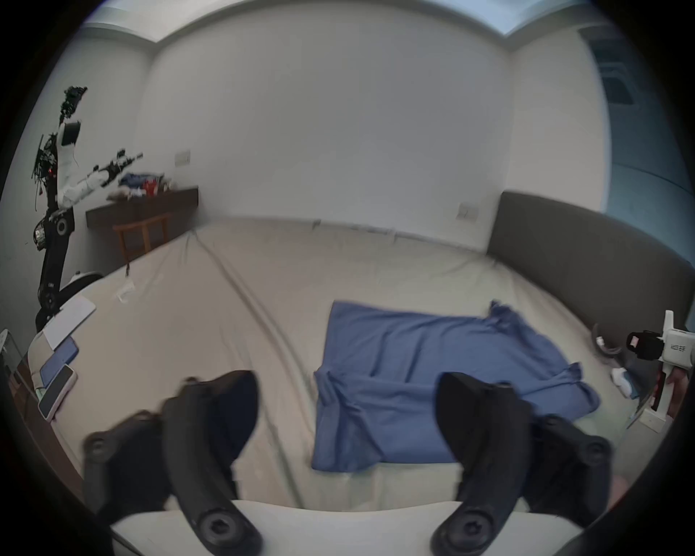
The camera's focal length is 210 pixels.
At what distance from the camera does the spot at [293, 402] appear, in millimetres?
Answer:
The range from the camera to the spot at [293, 402] is 259 millimetres.
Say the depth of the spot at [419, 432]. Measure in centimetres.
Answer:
The estimated depth of the spot at [419, 432] from the camera is 23.0 centimetres.
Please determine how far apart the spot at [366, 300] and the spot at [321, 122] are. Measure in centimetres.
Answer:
The distance from the spot at [366, 300] to the spot at [321, 122] is 116.0 centimetres.
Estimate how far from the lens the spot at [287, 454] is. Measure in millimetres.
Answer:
The spot at [287, 454] is at a depth of 186 millimetres.
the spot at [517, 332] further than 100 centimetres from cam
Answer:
Nope.
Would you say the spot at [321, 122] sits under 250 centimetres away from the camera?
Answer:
Yep.
